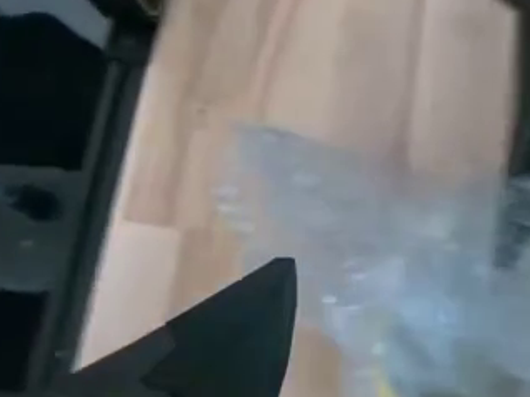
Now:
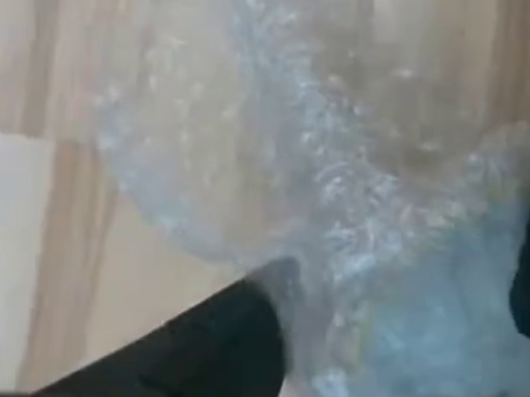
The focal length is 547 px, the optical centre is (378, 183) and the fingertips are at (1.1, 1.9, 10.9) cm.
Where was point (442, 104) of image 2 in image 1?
[468, 200]
